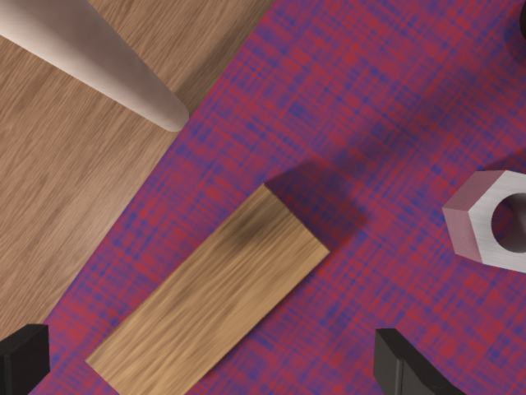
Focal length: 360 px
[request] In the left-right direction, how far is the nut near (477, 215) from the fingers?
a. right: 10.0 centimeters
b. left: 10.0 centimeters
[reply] a
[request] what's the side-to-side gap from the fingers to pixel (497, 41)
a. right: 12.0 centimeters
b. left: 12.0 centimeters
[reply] a
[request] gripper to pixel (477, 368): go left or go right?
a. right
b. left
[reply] a
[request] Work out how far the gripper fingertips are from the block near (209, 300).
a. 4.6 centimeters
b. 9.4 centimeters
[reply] a
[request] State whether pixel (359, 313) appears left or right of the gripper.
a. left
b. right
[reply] b
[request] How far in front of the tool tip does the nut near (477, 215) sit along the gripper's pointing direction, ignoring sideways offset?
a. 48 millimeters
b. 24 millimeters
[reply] a
